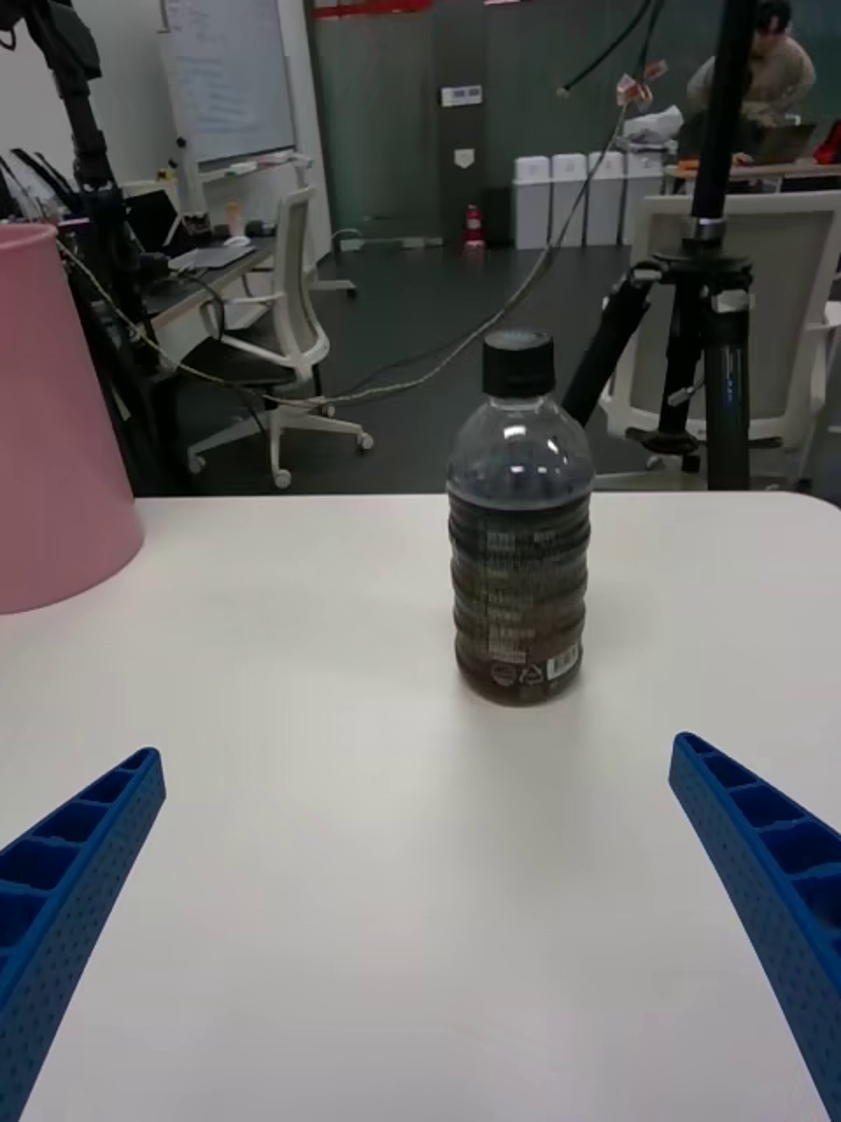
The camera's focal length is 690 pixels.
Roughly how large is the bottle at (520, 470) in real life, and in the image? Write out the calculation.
True span: about 18.3 cm
Opposite edges: (520, 330), (520, 703)
Apparent span = 703 - 330 = 373 px
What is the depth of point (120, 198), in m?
0.883
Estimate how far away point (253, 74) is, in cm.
364.8
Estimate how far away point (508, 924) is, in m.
0.262
